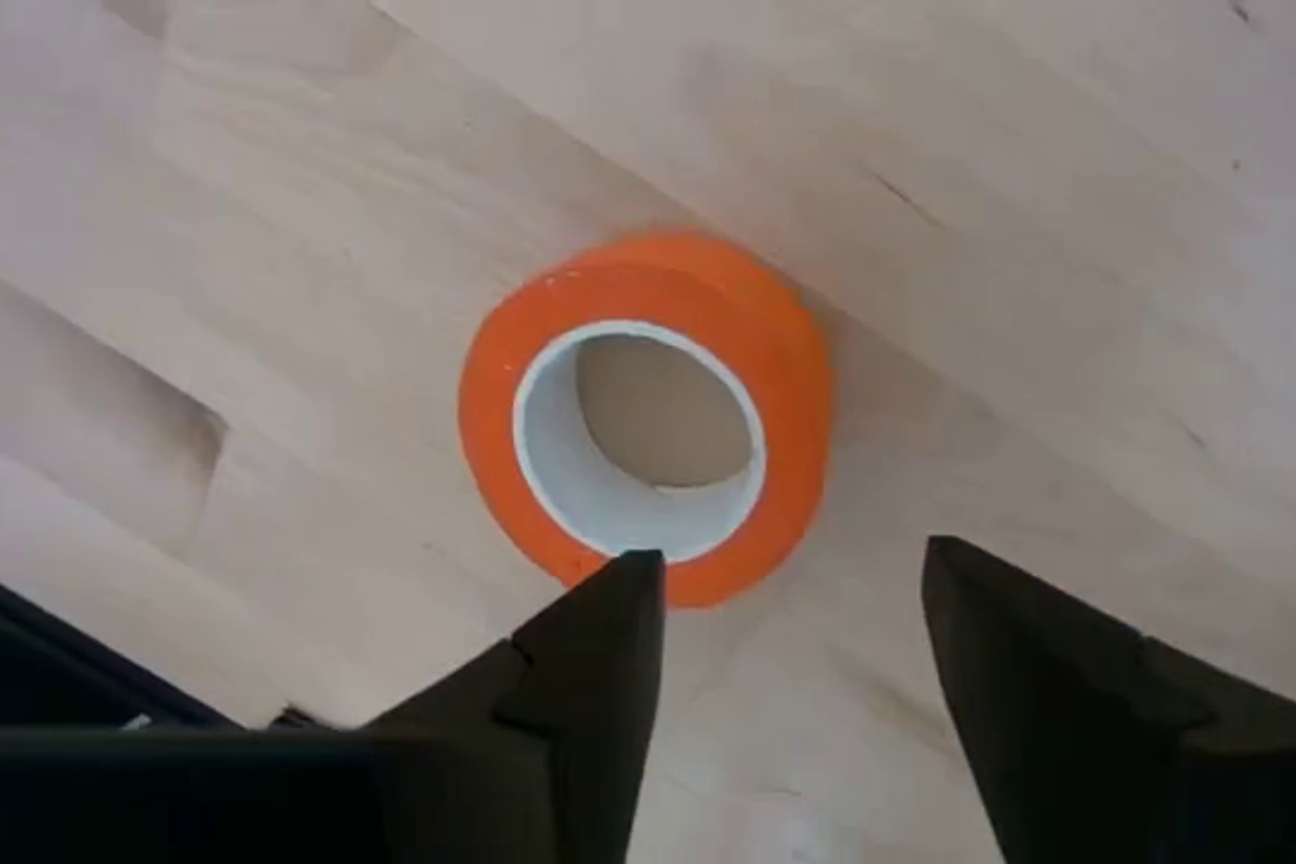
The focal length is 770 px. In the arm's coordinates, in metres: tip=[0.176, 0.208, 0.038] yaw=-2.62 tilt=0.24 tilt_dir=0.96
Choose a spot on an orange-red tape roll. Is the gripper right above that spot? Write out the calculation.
Orange-red tape roll: at (646, 418)
Spot straight below the gripper: (805, 513)
Offset right in the picture: about -0.033 m
Offset up in the picture: about 0.002 m
Picture right, in the arm's axes = (cos(yaw), sin(yaw)) = (cos(-2.62), sin(-2.62)) = (-0.867, -0.498)
Picture up, in the arm's axes = (-sin(yaw), cos(yaw)) = (0.498, -0.867)
Move = offset right * picture right + offset up * picture up = -0.033 * (-0.867, -0.498) + 0.002 * (0.498, -0.867) = (0.030, 0.015) m
New position = tip + move = (0.176, 0.208) + (0.030, 0.015) = (0.206, 0.223) m
Distance to move = sqrt(0.030^2 + 0.015^2) = 0.034 m
Lined up (within 0.02 m)? 0.034 >= 0.02, so no
